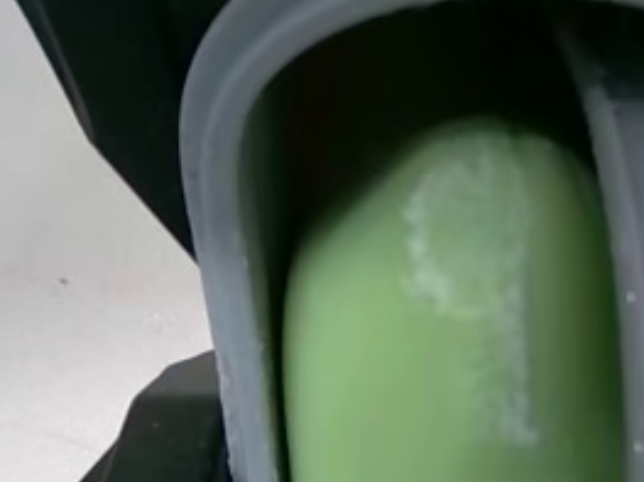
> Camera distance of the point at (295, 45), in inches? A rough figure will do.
Roughly 2 inches
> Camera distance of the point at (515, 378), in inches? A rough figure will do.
Roughly 2 inches
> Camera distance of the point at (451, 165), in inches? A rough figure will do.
Roughly 2 inches
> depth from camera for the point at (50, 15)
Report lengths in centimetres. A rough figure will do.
Roughly 7 centimetres
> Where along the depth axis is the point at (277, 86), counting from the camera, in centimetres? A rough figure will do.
Roughly 6 centimetres
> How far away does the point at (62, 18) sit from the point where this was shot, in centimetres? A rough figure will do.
Roughly 7 centimetres
